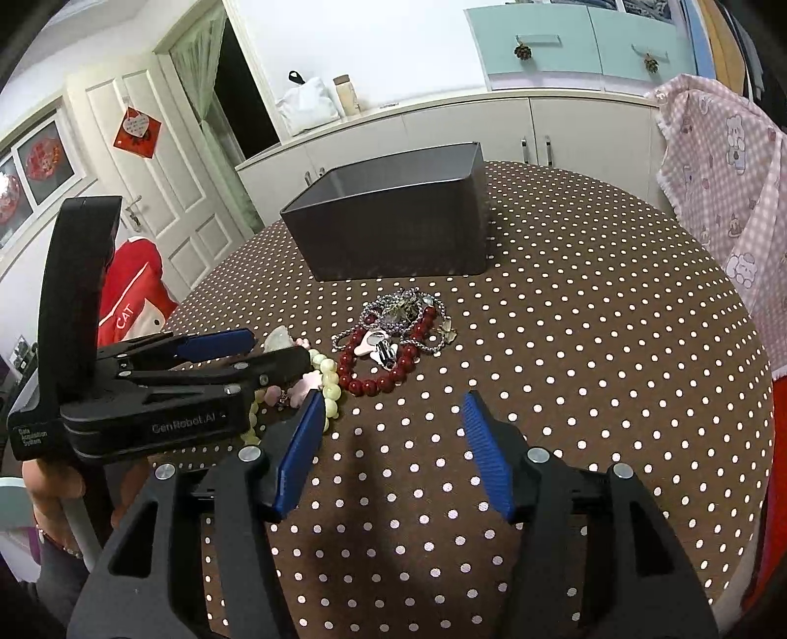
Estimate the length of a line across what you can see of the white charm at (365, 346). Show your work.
Real span ≈ 2.1 cm
Edge pixels: (356, 356), (382, 330)
Apparent span = sqrt((382 - 356)^2 + (356 - 330)^2) = 37 px
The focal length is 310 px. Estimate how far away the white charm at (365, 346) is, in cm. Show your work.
Distance from the camera = focal length * real span / apparent span = 310 * 2.1 / 37 = 17.6 cm
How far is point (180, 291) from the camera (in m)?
1.55
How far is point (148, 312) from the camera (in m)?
0.74
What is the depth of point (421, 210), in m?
0.17
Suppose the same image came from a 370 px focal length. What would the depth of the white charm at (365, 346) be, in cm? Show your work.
Distance from the camera = focal length * real span / apparent span = 370 * 2.1 / 37 = 21.0 cm
